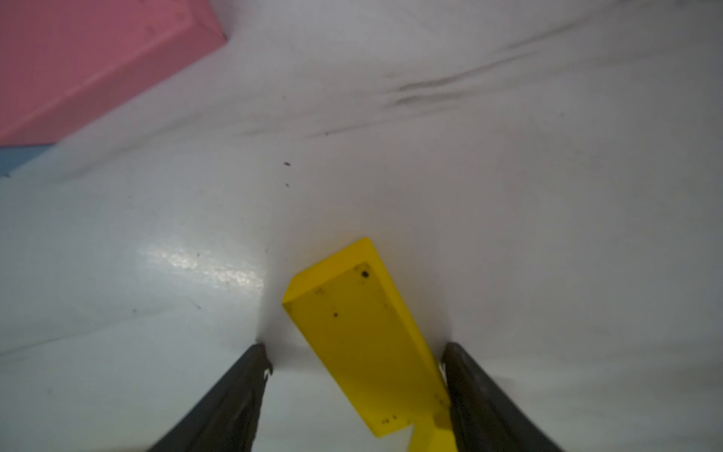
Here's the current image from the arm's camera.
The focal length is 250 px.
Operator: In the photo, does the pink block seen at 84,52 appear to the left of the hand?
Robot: Yes.
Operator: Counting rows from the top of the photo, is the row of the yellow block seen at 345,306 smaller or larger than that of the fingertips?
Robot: Smaller.
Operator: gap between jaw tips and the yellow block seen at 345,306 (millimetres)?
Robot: 31
